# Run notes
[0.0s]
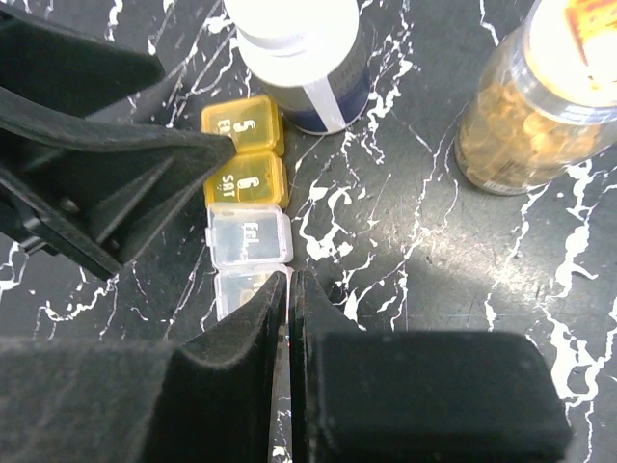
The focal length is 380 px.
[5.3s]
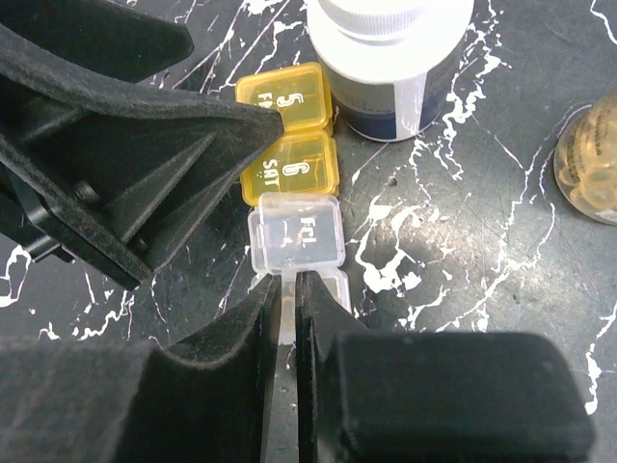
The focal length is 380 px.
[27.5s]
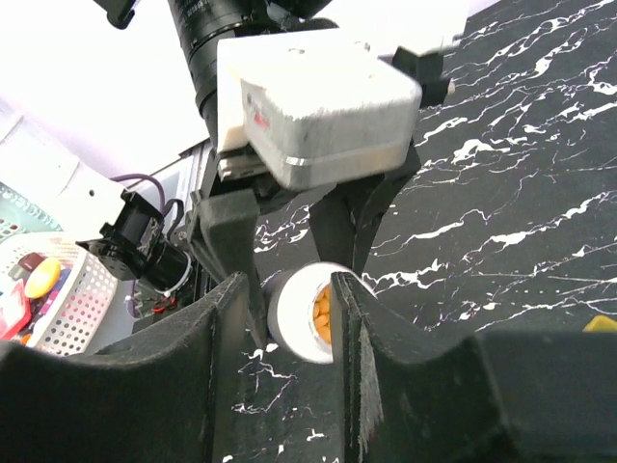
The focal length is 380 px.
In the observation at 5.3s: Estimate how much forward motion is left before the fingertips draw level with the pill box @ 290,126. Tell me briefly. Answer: Around 2.1 in to go.
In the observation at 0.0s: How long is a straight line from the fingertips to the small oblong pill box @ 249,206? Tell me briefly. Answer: Around 2.2 in to the small oblong pill box @ 249,206.
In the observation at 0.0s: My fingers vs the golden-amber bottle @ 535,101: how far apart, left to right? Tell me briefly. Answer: Should be 2.9 in to the right.
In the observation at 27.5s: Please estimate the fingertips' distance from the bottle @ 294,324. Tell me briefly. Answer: 1.7 in in a straight line.
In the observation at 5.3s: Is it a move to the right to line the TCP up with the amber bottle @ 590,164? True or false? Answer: True
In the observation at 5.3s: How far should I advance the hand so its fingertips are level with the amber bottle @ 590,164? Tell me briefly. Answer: 0.6 in.
